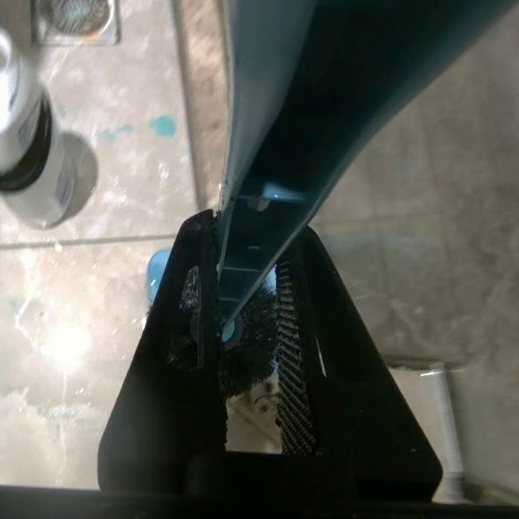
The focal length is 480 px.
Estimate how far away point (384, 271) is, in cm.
52.6
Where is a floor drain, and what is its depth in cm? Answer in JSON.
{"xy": [76, 8], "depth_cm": 54.8}
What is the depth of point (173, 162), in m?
0.537
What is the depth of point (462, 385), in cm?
50.8
